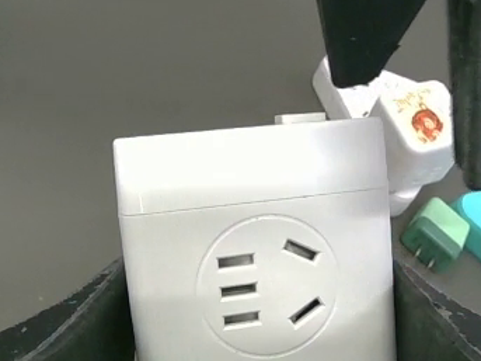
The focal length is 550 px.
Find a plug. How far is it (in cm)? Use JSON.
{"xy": [435, 236], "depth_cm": 41.6}
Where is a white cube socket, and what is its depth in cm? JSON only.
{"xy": [257, 226], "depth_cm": 11.4}
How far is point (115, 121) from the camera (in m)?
0.380
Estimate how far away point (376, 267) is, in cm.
12.0
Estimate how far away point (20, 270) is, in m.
0.297
